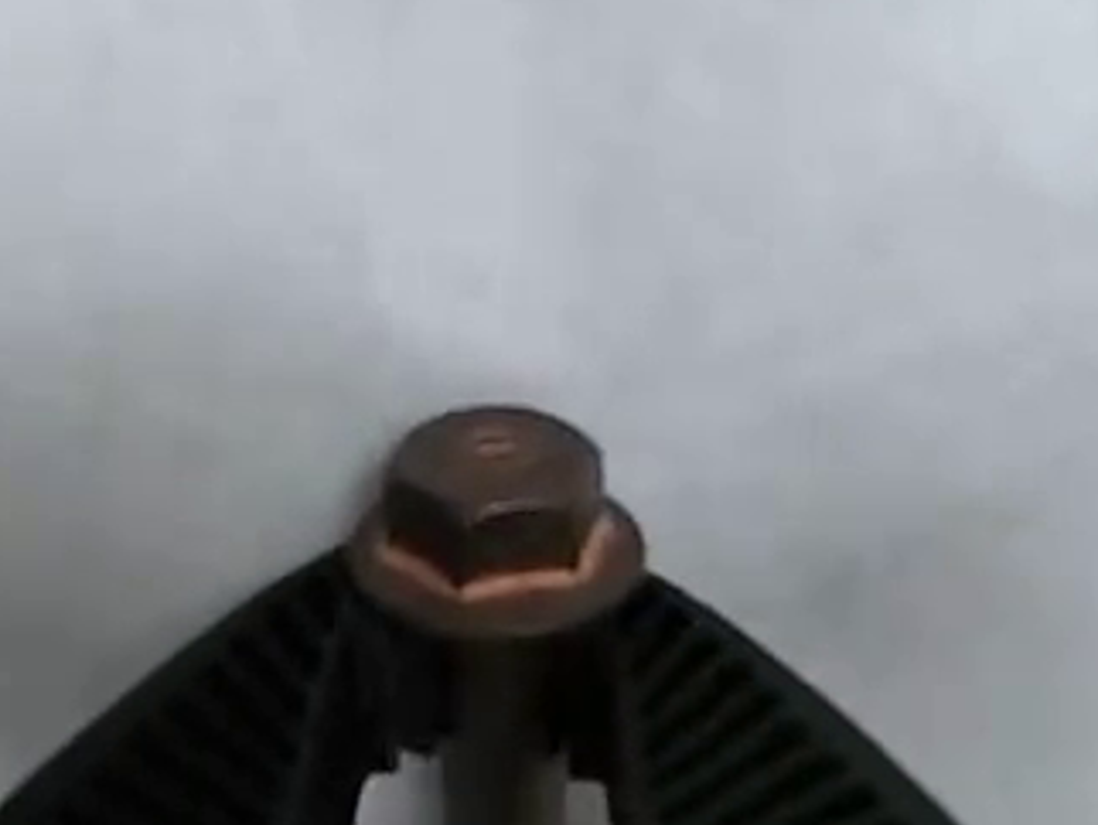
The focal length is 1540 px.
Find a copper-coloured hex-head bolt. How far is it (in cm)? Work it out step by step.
Position in the image: (492, 536)
Edge pixels: (366, 521), (632, 521)
Apparent size = 632 − 366 = 266 px
Actual size ≈ 2.1 cm
Depth = focal length × actual size ÷ apparent size = 1540 × 2.1 ÷ 266 = 12.2 cm
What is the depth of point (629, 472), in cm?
13.3
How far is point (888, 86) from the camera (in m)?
0.12
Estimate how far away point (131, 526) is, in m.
0.14
